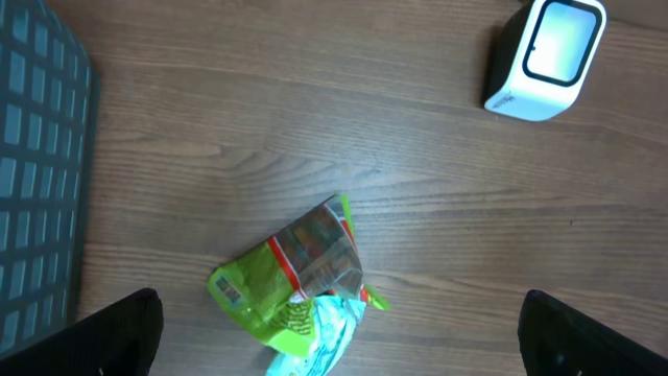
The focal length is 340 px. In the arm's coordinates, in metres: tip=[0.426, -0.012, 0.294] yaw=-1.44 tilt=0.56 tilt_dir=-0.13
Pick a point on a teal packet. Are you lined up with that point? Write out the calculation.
Teal packet: pixel (337, 311)
Spot straight below the gripper: (293, 242)
Error right in the picture ≈ 0.044 m
Error up in the picture ≈ -0.068 m
Picture right, in the arm's axes = (cos(yaw), sin(yaw)) = (cos(-1.44), sin(-1.44)) = (0.130, -0.991)
Picture up, in the arm's axes = (-sin(yaw), cos(yaw)) = (0.991, 0.130)
Move = error right × picture right + error up × picture up = 0.044 × (0.130, -0.991) + (-0.068) × (0.991, 0.130) = (-0.062, -0.052) m
New position = tip + move = (0.426, -0.012) + (-0.062, -0.052) = (0.364, -0.064) m
Length of the move = √((-0.062)² + (-0.052)²) = 0.081 m
Lined up (within 0.02 m)? 0.081 ≥ 0.02, so no
